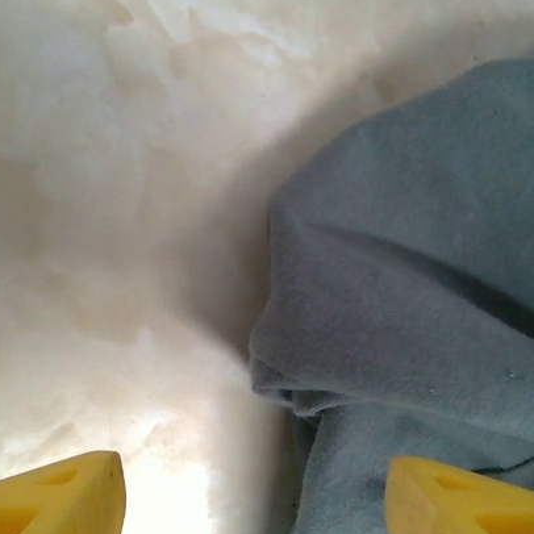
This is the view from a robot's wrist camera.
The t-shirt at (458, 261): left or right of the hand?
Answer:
right
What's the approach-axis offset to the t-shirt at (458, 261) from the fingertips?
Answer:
roughly 0.078 metres
